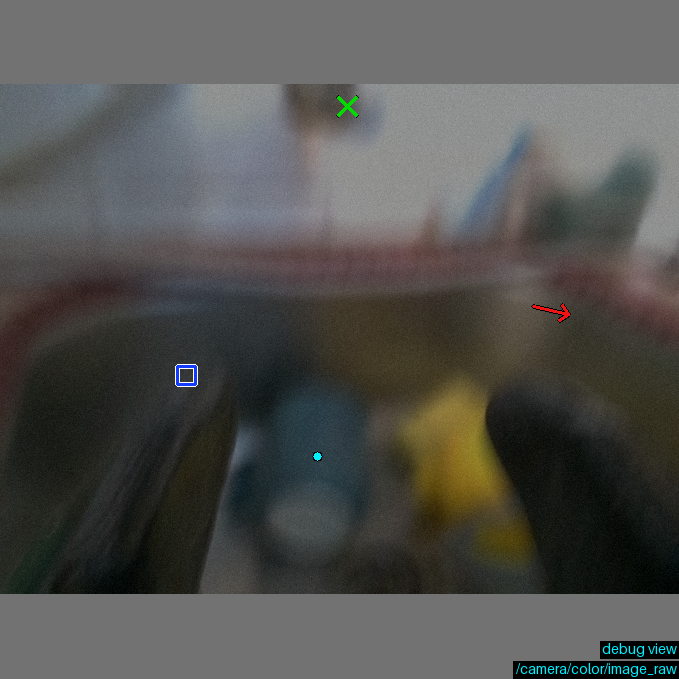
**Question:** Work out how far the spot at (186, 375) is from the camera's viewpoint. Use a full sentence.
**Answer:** As far as I can tell, the spot at (186, 375) is 9.2 cm from the camera.

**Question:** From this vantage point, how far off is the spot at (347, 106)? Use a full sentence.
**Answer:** The spot at (347, 106) appears at a camera distance of 35.4 cm.

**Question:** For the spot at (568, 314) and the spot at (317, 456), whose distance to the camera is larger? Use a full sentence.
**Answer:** Depth comparison of the spot at (568, 314) and the spot at (317, 456): the farther is the spot at (568, 314).

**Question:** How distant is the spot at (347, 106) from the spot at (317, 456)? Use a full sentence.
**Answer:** Going straight from the spot at (317, 456) to the spot at (347, 106) covers 23.7 cm.

